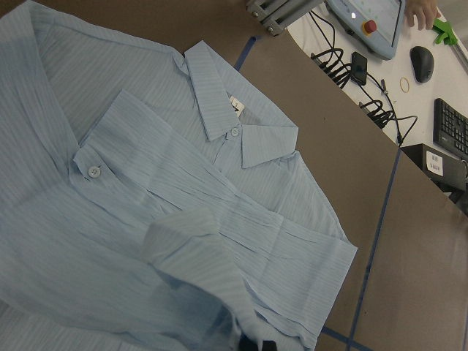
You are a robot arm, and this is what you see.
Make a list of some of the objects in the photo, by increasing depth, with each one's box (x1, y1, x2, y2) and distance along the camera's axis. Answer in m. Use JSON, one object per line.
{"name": "black box", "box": [401, 144, 467, 192], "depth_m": 0.904}
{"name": "black computer mouse", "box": [410, 46, 434, 83], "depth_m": 0.973}
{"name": "black keyboard", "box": [434, 98, 468, 160], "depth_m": 1.043}
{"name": "green plastic clip", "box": [432, 19, 458, 45], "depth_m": 1.089}

